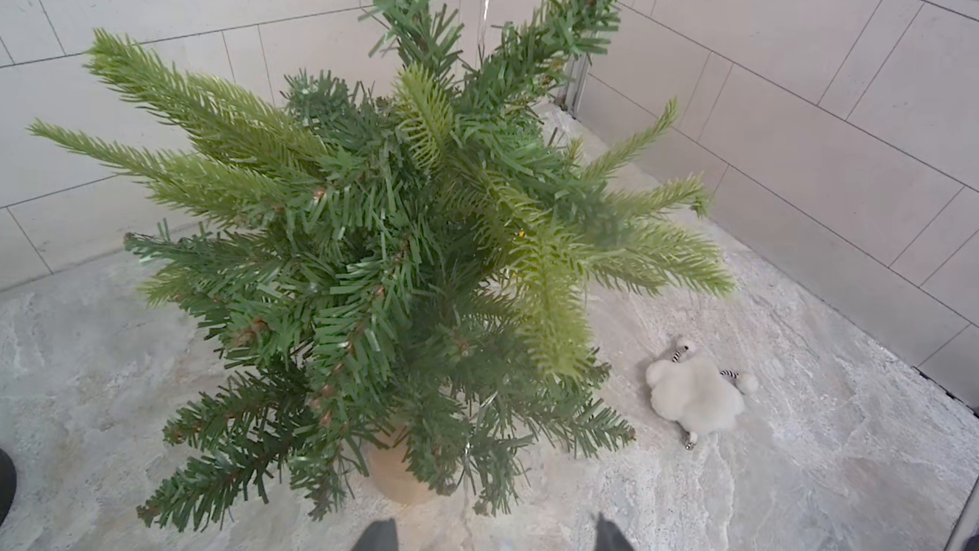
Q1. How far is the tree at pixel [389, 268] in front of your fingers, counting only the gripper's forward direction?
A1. For the fingertips to be even with the tree at pixel [389, 268], the arm must advance 114mm.

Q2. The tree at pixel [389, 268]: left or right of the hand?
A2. In the photo, the tree at pixel [389, 268] is found to the left of the gripper.

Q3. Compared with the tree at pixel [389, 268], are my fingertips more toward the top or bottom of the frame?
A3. The fingertips are nearer the bottom of the frame than the tree at pixel [389, 268].

